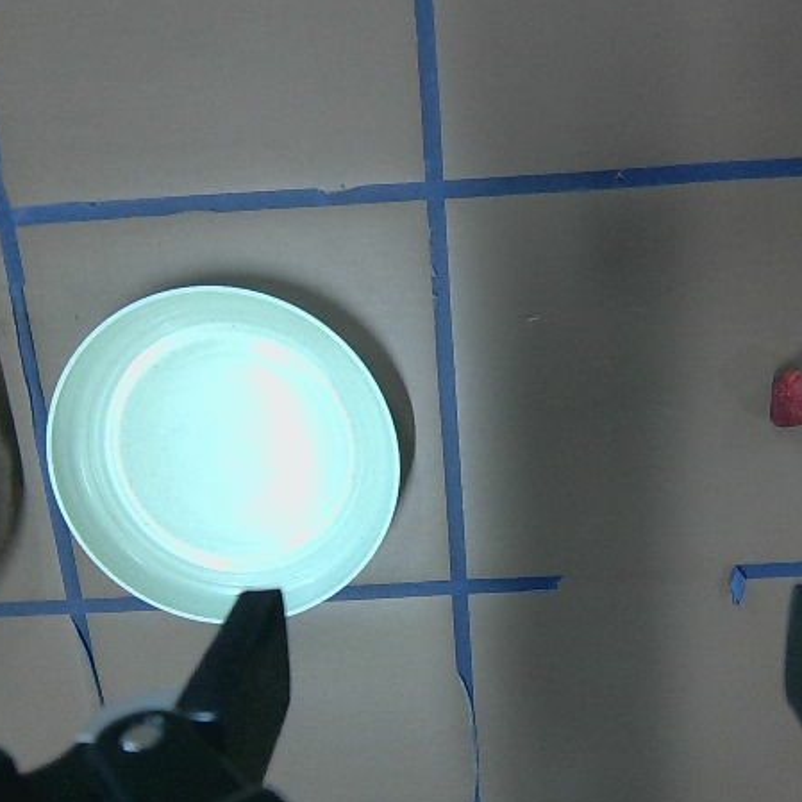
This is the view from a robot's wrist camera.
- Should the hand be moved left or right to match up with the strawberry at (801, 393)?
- Right
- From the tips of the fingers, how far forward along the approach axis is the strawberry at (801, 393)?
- Around 29.8 cm
